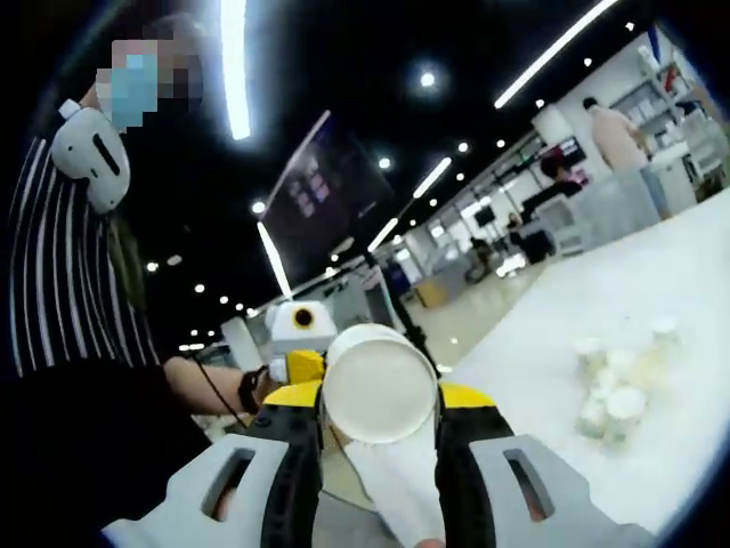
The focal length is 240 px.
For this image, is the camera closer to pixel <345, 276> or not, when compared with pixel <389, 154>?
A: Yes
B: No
B: No
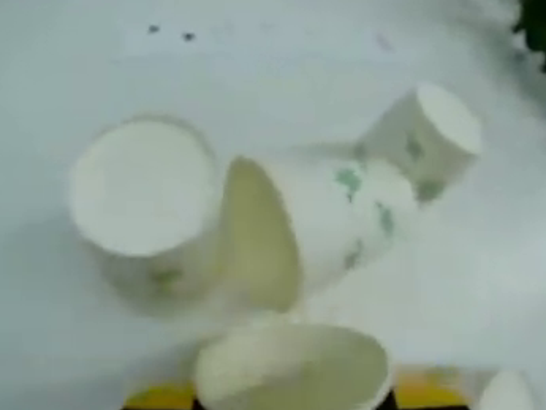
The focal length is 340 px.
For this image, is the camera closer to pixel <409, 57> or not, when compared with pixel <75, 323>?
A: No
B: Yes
A: No
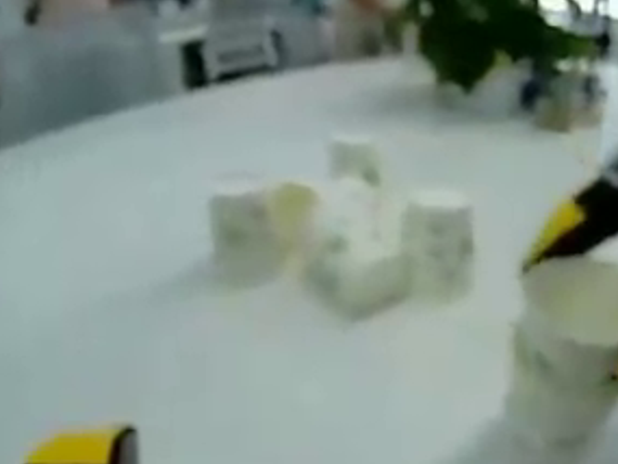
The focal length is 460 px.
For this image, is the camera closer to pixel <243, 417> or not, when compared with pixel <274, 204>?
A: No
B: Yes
B: Yes
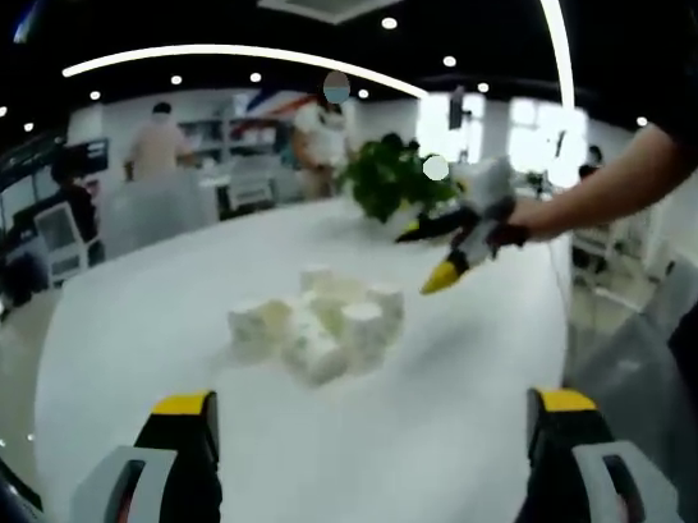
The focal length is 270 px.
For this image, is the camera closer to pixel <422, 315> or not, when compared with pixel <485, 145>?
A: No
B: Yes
B: Yes
